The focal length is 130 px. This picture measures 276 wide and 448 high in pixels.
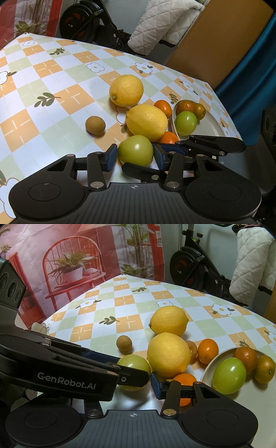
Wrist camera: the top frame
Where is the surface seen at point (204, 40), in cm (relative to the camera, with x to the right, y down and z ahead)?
(34.0, -37.6, 48.6)

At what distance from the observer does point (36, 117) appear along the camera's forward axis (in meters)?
0.153

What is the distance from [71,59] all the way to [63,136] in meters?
0.201

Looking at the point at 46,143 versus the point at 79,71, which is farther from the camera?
the point at 79,71

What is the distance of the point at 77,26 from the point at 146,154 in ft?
3.993

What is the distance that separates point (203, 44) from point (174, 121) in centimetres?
51.9

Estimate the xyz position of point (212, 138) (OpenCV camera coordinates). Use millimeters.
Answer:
(110, 30, 160)

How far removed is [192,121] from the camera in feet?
0.757

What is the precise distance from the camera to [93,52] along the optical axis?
318mm

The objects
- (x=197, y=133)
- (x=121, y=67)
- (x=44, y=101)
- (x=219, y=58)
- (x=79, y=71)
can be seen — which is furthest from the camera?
(x=219, y=58)

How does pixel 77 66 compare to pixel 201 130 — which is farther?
pixel 201 130

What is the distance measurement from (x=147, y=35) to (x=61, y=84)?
25.07 inches

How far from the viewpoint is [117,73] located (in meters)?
0.300

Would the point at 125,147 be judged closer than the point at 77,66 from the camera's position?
Yes

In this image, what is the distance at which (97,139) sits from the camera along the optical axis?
0.594 feet

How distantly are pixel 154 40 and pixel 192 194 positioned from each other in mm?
799

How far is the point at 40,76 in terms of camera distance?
19.6 centimetres

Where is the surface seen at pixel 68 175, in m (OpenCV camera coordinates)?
(-0.040, 0.035, 0.064)

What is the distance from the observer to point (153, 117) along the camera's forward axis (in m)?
0.185

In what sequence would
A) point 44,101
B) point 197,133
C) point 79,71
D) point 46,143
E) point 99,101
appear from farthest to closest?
point 197,133
point 79,71
point 99,101
point 44,101
point 46,143

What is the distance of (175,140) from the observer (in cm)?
20.2

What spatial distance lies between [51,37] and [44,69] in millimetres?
195

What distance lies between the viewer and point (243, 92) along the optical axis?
0.504 meters
